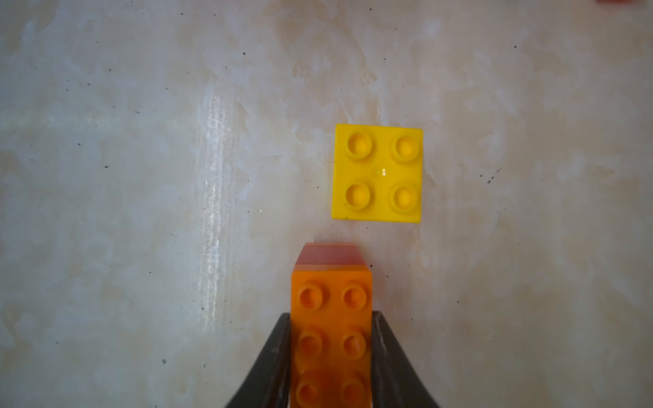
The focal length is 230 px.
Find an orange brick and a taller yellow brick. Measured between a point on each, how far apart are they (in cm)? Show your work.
Orange brick: pixel (332, 275), depth ≈ 8.7 cm
Taller yellow brick: pixel (377, 166), depth ≈ 8.5 cm
Difference across the image ≈ 4.2 cm
Depth difference = 8.7 - 8.5 = 0.2 cm
Total distance = sqrt(difference across the image^2 + depth difference^2) = sqrt(4.2^2 + 0.2^2) = 4.2 cm
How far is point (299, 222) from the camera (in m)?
0.15
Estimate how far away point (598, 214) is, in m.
0.16
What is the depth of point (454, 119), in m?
0.16
